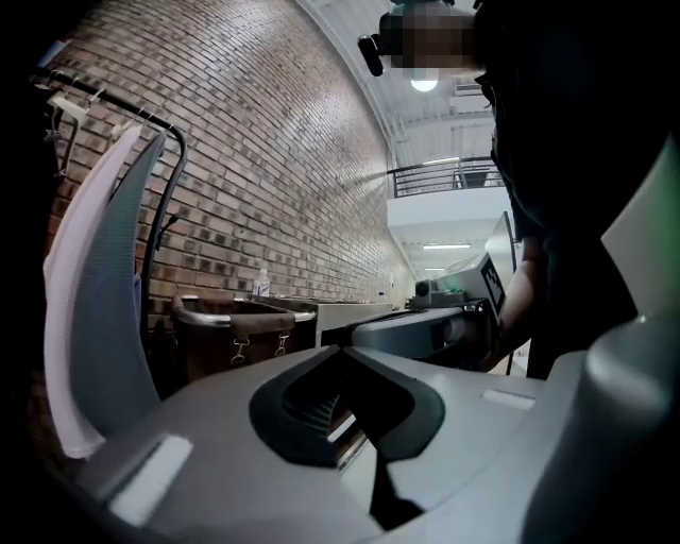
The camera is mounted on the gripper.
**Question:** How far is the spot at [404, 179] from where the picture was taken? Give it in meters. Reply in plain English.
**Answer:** From the viewpoint of this photo, the spot at [404, 179] is 3.208 meters away.

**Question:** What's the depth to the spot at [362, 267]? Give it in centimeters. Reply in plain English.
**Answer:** The depth of the spot at [362, 267] is 194.5 centimeters.

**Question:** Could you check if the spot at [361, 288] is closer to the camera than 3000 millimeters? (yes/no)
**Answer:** yes

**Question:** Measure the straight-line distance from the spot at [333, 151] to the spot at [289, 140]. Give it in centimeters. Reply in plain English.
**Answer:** The direct distance between the spot at [333, 151] and the spot at [289, 140] works out to 61.9 centimeters.

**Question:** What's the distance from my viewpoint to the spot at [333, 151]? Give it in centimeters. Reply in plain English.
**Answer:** Looking through the camera, the spot at [333, 151] is about 137.5 centimeters away.

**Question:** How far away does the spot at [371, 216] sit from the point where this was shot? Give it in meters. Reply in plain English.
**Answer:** The range from the camera to the spot at [371, 216] is 2.246 meters.

